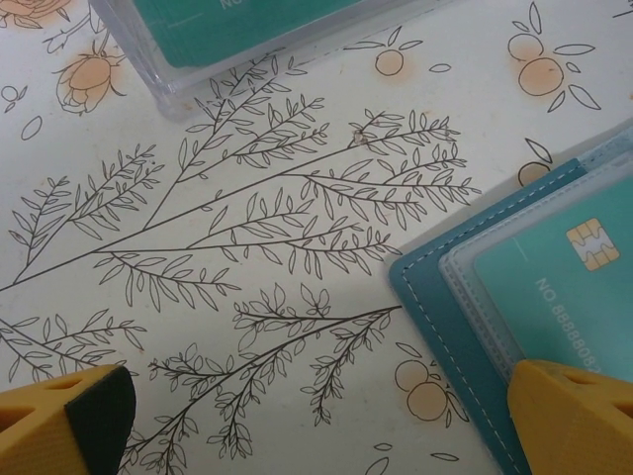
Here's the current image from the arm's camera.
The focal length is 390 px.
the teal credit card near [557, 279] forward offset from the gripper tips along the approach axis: 1.2 cm
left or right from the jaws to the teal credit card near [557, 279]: Right
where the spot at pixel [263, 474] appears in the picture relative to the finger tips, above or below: Below
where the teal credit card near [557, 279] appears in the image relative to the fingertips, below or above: Above
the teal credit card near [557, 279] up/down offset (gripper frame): 2.2 cm up
